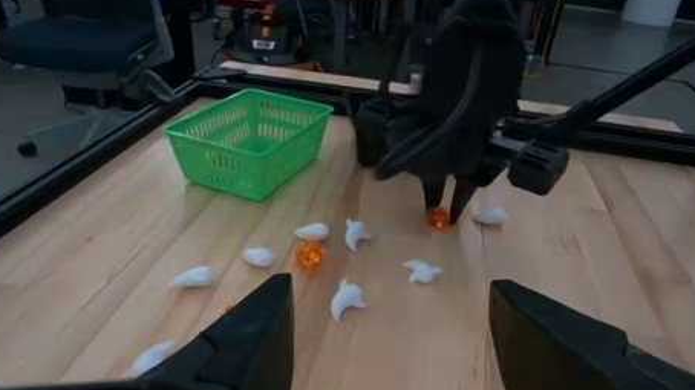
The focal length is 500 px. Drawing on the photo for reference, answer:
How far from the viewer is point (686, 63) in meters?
0.588

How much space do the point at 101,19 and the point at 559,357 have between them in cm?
252.0

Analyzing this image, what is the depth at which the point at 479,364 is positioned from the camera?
317mm

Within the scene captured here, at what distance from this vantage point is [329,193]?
0.505 meters

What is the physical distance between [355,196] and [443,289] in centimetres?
15.5

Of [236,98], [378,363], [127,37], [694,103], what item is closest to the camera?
[378,363]

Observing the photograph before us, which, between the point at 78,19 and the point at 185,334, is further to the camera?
the point at 78,19

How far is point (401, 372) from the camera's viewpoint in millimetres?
309

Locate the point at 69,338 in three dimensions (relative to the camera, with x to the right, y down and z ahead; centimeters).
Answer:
(-17.7, 9.2, 31.9)

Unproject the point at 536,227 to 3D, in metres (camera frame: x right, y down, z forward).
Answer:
(0.184, 0.031, 0.472)

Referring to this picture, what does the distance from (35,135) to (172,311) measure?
2460 mm

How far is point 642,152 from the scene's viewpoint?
0.636 m

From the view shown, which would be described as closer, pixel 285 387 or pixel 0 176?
pixel 285 387

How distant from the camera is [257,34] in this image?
2.502 meters

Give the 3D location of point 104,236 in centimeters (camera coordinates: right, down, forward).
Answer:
(-19.9, 3.4, 41.7)

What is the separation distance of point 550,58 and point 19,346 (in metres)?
4.347

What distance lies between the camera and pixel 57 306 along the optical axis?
13.55 inches

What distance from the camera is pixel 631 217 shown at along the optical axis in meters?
0.498

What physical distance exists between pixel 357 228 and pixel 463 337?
0.141 m

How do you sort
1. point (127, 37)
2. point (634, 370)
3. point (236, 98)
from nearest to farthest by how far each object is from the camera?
1. point (634, 370)
2. point (236, 98)
3. point (127, 37)

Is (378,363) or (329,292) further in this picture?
(329,292)

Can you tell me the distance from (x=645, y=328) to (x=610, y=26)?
5.757 m

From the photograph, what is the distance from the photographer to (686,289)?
15.65 inches
